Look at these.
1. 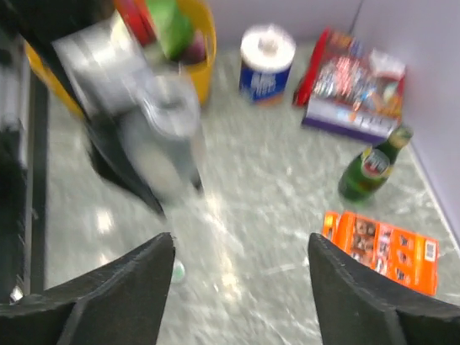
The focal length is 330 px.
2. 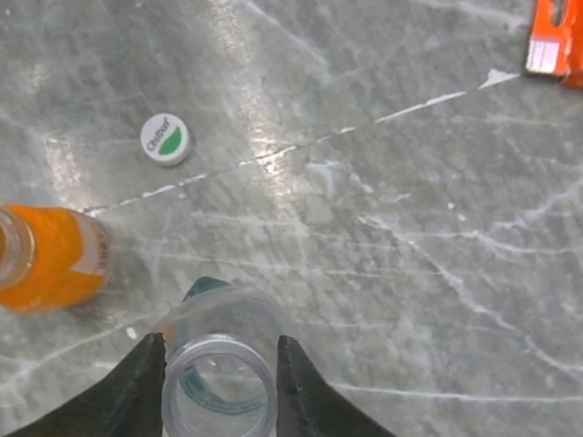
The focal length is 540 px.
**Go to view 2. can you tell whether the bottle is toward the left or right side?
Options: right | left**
left

